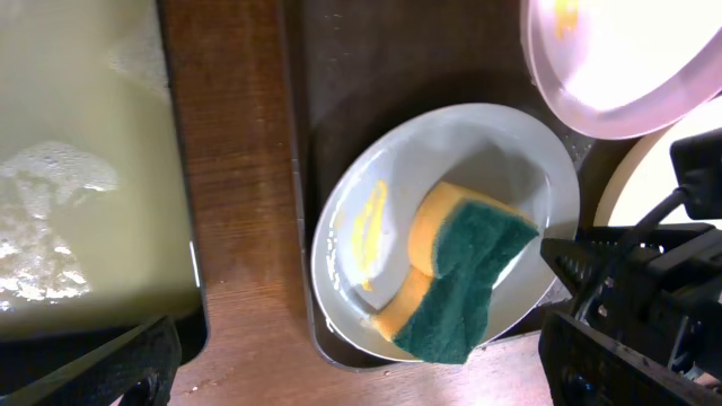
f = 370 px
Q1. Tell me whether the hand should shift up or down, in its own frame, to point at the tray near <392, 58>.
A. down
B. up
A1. B

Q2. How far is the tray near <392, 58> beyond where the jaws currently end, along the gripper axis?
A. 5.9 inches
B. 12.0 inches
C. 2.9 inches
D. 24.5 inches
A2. A

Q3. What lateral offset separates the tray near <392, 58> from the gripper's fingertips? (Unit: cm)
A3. right: 1.7 centimetres

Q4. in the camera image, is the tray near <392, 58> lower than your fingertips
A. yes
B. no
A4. B

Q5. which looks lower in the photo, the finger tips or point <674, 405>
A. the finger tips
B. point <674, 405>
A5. B

